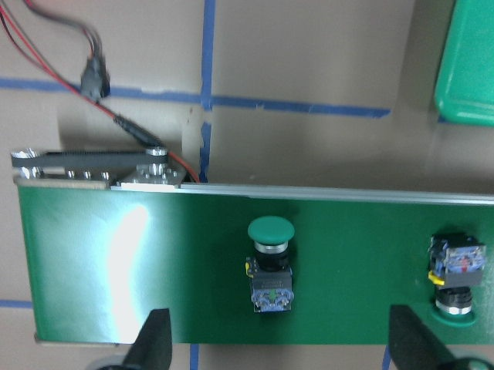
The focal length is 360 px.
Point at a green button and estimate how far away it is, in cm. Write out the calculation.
Location: (270, 230)
Endpoints: (248, 230), (294, 230)
Apparent size = 294 - 248 = 46 px
Physical size ≈ 3.9 cm
Depth = focal length × physical size / apparent size = 360 × 3.9 / 46 = 30.5 cm
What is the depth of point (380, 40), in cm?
34.6
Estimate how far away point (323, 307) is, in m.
0.330
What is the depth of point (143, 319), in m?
0.328
